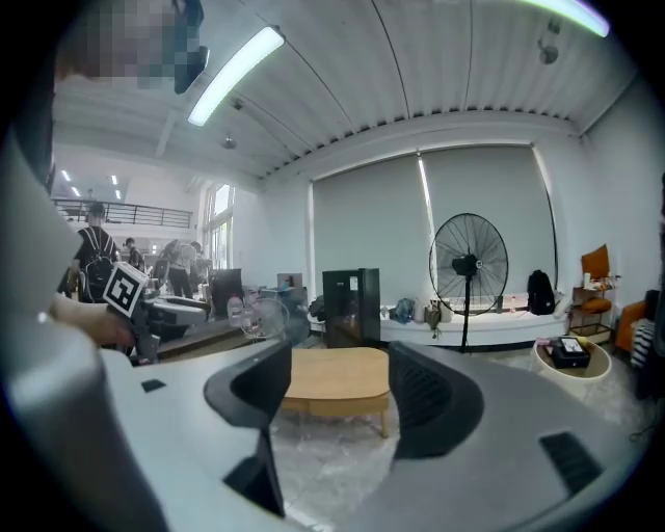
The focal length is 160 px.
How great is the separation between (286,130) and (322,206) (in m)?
1.272

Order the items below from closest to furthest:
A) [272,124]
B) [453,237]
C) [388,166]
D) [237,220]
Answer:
[453,237]
[272,124]
[388,166]
[237,220]

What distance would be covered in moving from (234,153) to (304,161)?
45.73 inches

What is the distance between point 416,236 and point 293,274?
192.7cm

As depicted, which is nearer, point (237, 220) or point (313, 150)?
point (313, 150)

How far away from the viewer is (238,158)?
2041 mm

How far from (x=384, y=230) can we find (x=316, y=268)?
1.244 meters

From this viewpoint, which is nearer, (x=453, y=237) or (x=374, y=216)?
(x=453, y=237)

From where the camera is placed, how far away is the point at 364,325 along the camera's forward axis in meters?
1.180

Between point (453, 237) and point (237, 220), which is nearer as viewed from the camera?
point (453, 237)

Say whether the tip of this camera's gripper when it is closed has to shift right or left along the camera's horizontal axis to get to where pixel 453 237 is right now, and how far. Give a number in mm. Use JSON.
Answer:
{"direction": "right", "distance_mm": 917}

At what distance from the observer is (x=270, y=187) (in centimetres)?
281.8

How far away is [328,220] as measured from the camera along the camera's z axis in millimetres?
2473

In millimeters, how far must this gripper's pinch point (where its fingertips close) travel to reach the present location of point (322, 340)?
2359

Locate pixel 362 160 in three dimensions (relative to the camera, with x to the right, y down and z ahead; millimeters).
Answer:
(348, -1552, 2083)

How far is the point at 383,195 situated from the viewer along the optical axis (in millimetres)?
2067

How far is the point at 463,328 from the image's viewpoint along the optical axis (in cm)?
108.4

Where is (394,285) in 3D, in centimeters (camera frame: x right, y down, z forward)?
(75.3, 28.8, 204.9)

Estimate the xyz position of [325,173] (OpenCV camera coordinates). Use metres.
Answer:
(-0.219, -1.524, 2.398)

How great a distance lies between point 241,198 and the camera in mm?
3381

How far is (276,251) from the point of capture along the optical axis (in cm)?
273.2

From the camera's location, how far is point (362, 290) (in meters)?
1.179

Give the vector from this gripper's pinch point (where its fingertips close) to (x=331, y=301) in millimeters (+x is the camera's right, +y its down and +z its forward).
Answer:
(-52, 275, 1227)

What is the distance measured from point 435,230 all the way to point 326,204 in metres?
1.690

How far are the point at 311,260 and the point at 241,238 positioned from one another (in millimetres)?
2116

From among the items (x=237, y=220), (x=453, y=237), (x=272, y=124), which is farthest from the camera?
(x=237, y=220)

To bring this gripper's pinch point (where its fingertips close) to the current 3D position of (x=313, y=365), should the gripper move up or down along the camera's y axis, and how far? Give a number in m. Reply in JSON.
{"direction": "down", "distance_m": 0.628}
